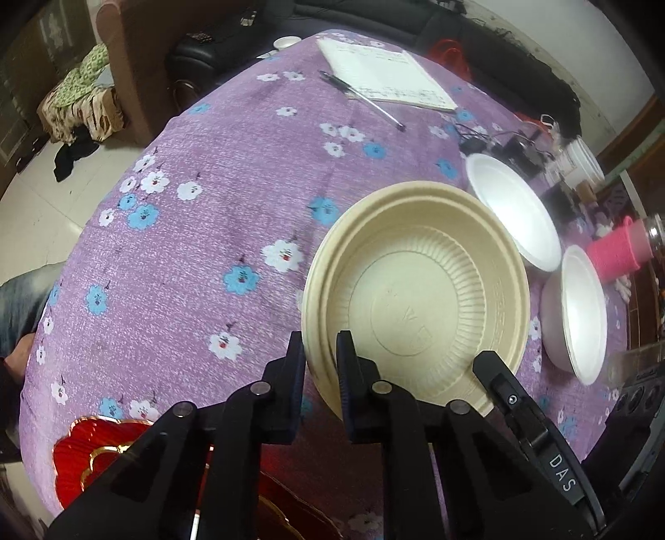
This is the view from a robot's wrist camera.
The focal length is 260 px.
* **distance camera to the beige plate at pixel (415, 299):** 16.0 cm.
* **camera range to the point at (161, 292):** 15.0 cm.
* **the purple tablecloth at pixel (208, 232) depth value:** 16.8 cm.
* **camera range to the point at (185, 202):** 17.2 cm.
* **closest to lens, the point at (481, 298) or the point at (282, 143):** The point at (481, 298).
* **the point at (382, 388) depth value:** 7.8 cm.
